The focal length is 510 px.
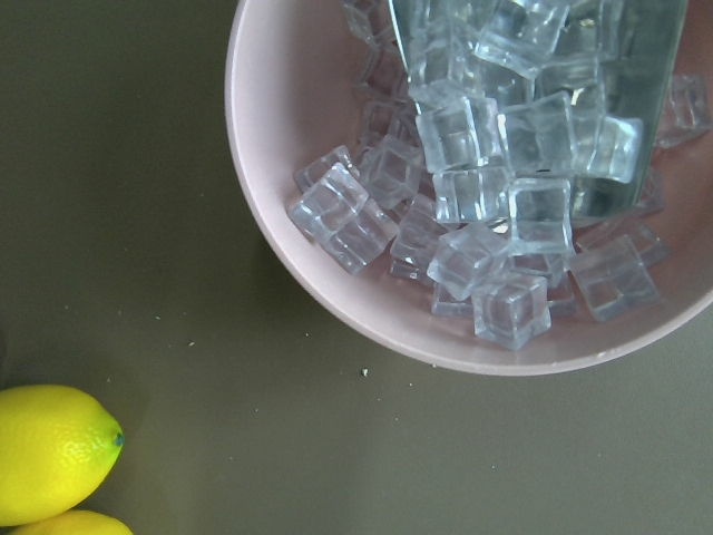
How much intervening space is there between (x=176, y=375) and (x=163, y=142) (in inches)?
5.32

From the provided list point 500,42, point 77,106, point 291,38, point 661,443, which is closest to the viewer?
point 500,42

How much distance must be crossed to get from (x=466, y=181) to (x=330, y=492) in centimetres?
19.9

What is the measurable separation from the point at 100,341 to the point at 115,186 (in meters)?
0.092

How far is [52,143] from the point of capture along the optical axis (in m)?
0.302

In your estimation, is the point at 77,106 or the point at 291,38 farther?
the point at 77,106

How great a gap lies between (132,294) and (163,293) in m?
0.019

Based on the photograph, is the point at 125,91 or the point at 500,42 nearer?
the point at 500,42

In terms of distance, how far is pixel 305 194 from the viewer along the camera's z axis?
0.214 meters

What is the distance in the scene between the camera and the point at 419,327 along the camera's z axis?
217mm

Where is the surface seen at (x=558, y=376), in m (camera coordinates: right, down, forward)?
(0.110, 0.060, 0.282)

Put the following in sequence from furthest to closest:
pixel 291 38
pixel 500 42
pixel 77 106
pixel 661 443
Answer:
pixel 77 106 → pixel 661 443 → pixel 291 38 → pixel 500 42

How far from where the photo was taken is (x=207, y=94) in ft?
0.956

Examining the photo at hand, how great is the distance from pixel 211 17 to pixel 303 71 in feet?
0.318

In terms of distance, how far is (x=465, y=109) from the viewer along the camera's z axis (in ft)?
0.631

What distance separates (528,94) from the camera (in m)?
0.197

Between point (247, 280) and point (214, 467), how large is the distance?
0.369ft

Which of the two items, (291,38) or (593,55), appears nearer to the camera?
(593,55)

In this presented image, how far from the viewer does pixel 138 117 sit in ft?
0.971

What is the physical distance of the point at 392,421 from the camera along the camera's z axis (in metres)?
0.291

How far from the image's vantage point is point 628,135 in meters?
0.186

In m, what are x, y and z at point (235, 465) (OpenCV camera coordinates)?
(-0.071, 0.117, 0.301)

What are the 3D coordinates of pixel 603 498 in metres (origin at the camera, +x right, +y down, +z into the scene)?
(0.135, 0.128, 0.282)
